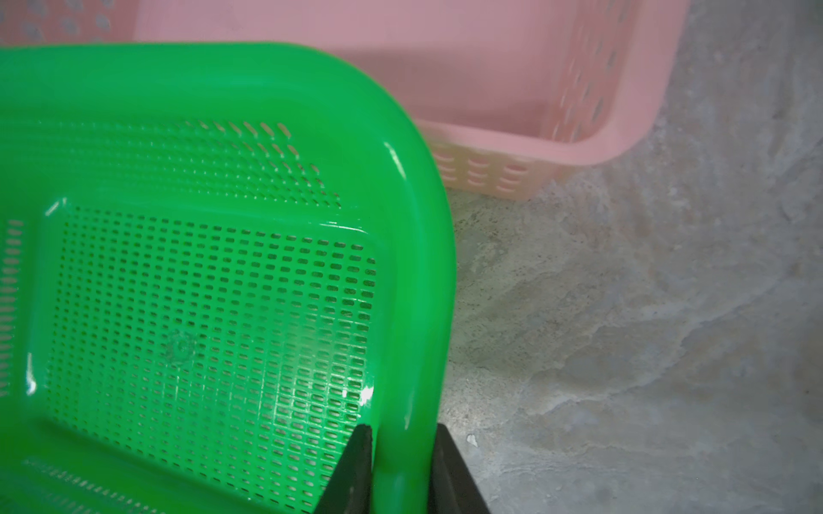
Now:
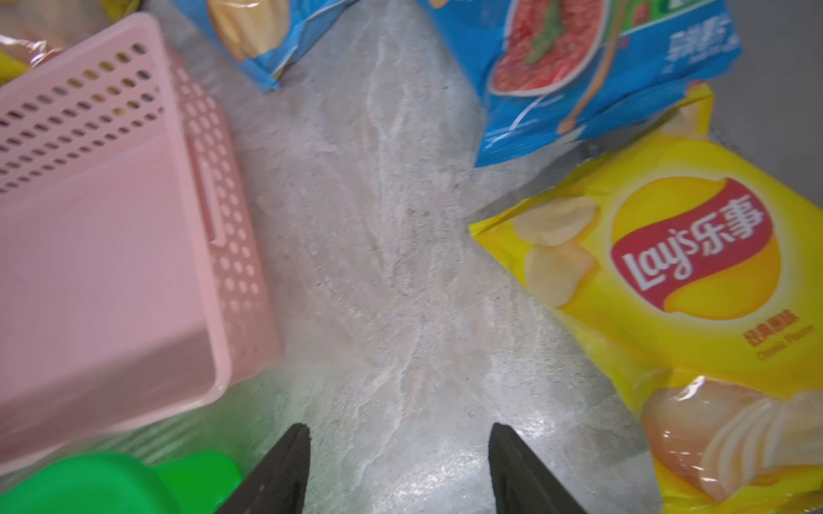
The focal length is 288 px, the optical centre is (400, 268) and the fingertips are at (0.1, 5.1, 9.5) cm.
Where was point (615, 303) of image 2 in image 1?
out of view
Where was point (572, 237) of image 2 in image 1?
out of view
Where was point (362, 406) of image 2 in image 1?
[606, 328]
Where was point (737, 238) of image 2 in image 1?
out of view
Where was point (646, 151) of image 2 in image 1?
out of view
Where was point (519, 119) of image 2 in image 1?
out of view
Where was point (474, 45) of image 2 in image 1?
out of view
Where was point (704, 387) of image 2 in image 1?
out of view
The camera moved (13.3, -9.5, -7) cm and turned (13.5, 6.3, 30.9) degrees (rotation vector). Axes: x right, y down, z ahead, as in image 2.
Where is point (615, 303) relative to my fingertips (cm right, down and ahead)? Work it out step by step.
In image 1: out of view, so can't triangulate
Depth by eye ~ 15.6 cm
Right of the camera ~ 11.7 cm
Down from the camera ~ 1.7 cm
From the fingertips = (right, down, depth) - fingertips = (11.7, 1.7, 15.6) - (0.1, 5.1, 9.5) = (11.6, -3.4, 6.1) cm
If I closed now, would that point be between the fingertips? no
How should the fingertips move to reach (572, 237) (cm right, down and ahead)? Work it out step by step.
In image 1: out of view, so can't triangulate
Depth by eye ~ 17.0 cm
Right of the camera = (x - centre x) * depth / focal length = (572 - 400) * 17.0 / 288 = 10.2 cm
Down from the camera = (y - centre y) * depth / focal length = (237 - 268) * 17.0 / 288 = -1.8 cm
From the fingertips = (right, down, depth) - fingertips = (10.2, -1.8, 17.0) - (0.1, 5.1, 9.5) = (10.1, -6.9, 7.5) cm
If I closed now, would that point be between the fingertips? no
